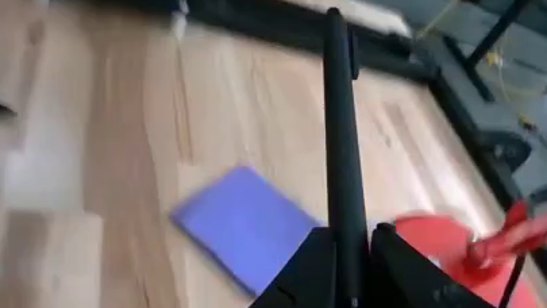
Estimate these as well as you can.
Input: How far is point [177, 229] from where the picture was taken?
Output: 26.3 cm from the camera.
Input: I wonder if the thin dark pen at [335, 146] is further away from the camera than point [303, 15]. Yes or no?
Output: no
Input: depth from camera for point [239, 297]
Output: Maybe 24.7 cm.
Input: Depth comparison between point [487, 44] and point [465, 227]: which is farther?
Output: It's point [487, 44].
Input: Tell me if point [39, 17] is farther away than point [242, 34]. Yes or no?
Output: no
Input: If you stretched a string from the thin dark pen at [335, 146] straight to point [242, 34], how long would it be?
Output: I get 34.6 cm.
